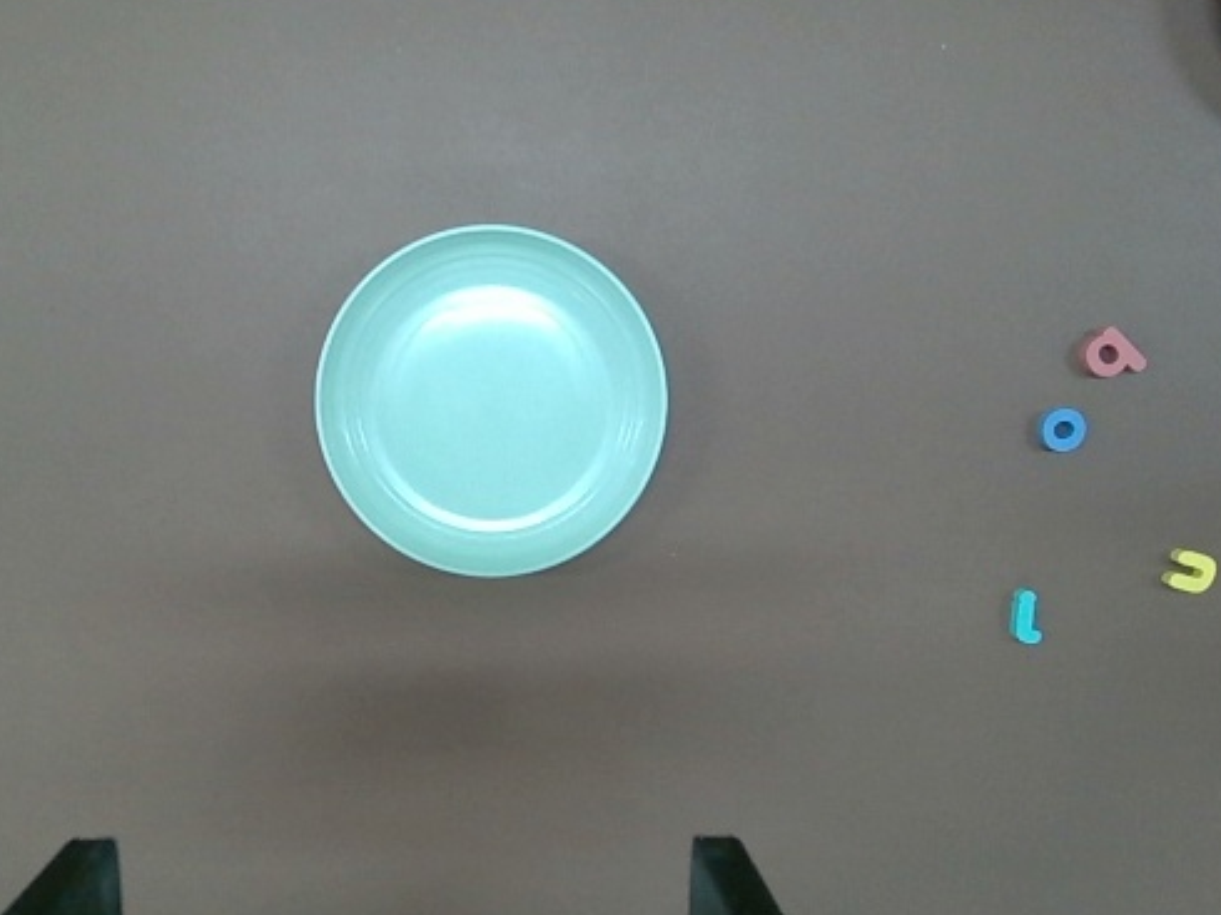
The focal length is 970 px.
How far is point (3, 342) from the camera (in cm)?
56.9
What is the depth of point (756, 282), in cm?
55.2
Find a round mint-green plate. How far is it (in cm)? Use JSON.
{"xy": [492, 370], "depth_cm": 56.0}
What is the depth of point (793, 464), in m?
0.567
